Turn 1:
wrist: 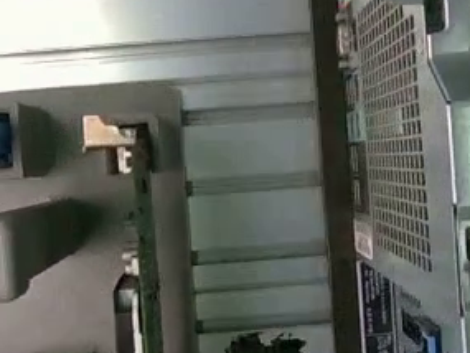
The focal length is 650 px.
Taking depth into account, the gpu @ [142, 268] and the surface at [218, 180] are 94 millimetres apart.
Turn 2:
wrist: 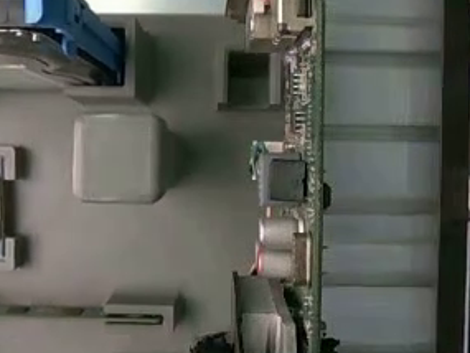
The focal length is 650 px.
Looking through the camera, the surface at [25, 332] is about 350 millimetres away.
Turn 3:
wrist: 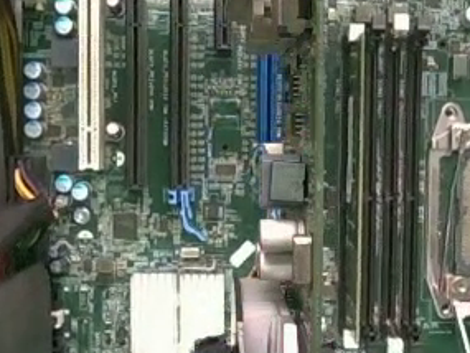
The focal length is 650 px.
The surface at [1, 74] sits 293 millimetres from the camera.
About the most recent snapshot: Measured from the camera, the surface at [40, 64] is 302 millimetres away.
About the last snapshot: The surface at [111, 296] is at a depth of 312 millimetres.
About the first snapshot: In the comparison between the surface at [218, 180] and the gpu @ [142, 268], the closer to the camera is the gpu @ [142, 268].
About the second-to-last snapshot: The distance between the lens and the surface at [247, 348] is 130 millimetres.
